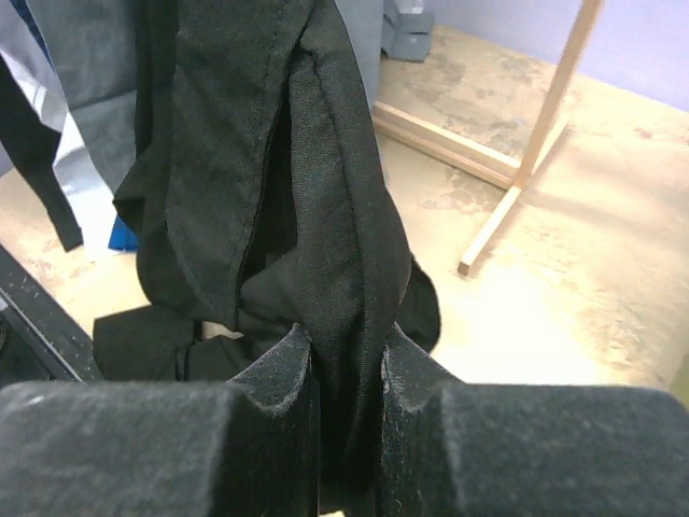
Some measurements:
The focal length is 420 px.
[request] What's the depth to the point at (8, 275) (cm)? Reply in plain English.
[reply] From where the picture was taken, the point at (8, 275) is about 53.2 centimetres away.
[request] Say the depth of the point at (348, 459). Report lengths in cm. Reply in plain English.
[reply] From where the picture was taken, the point at (348, 459) is about 11.1 centimetres away.
[request] Check: the point at (300, 157) nearer than 6 centimetres to camera? True or false?
[reply] False
[request] Is the distance from the camera to the point at (473, 158) smaller than the distance from the camera to the point at (121, 140)? True or false?
[reply] False
[request] What distance is the point at (594, 233) from the camera at (cm)? Reply in plain English.
[reply] The point at (594, 233) appears at a camera distance of 48.4 centimetres.
[request] 80 centimetres: is the point at (173, 352) farther than that from the camera? True or false?
[reply] False
[request] distance the point at (8, 275) and the point at (473, 158)
Report lengths in cm. Reply in plain English.
[reply] Measured point to point, the point at (8, 275) and the point at (473, 158) are 60.6 centimetres apart.
